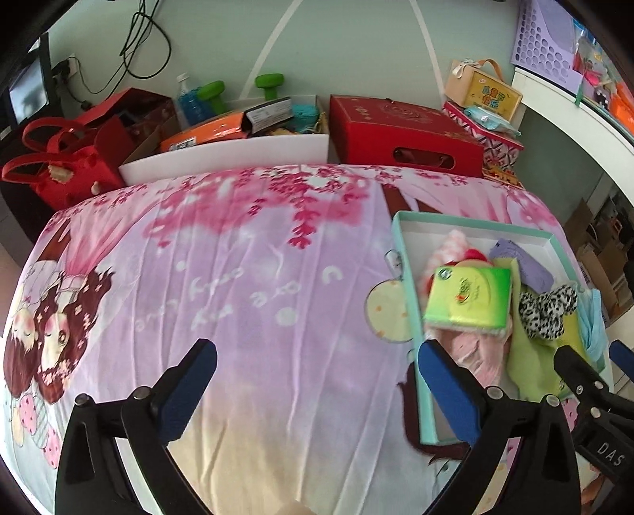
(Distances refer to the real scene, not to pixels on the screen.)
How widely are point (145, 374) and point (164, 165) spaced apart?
1.165 ft

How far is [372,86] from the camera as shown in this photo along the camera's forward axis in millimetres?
505

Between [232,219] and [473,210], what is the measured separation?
1.114ft

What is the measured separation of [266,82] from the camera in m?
0.439

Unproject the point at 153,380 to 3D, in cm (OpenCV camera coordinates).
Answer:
(-14.2, 9.4, 16.3)

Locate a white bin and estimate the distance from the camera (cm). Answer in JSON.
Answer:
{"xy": [237, 155], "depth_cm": 35.2}

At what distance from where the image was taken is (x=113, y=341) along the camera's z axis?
0.579 ft

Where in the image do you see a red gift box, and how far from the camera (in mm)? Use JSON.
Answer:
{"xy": [400, 134], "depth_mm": 391}

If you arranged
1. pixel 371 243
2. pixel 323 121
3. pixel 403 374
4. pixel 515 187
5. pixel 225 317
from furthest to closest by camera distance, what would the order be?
pixel 515 187
pixel 323 121
pixel 371 243
pixel 225 317
pixel 403 374

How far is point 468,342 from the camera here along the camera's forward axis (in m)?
0.155

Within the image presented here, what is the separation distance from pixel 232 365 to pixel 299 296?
0.086 m

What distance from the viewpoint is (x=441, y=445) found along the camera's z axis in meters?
0.140

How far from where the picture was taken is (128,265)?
23.2 centimetres

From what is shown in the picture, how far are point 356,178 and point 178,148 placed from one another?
1.110 feet

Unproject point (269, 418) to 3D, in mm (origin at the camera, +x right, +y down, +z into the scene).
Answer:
(-35, 109, 156)

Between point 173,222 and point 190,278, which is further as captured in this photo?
point 173,222

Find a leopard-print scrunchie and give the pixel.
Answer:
[546, 309]

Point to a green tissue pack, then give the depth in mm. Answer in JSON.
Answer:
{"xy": [468, 297], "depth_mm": 145}

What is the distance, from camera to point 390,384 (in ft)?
0.569

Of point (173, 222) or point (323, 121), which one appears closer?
point (173, 222)

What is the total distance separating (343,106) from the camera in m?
0.436
